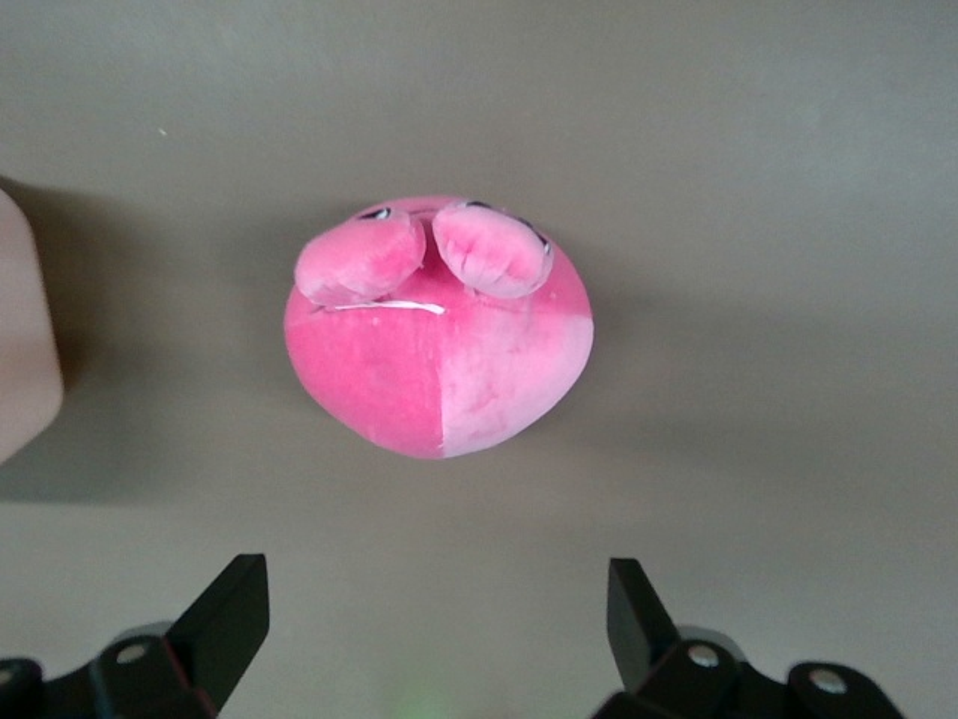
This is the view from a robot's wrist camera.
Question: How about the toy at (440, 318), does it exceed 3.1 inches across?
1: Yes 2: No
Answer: 1

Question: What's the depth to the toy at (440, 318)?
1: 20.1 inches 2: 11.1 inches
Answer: 2

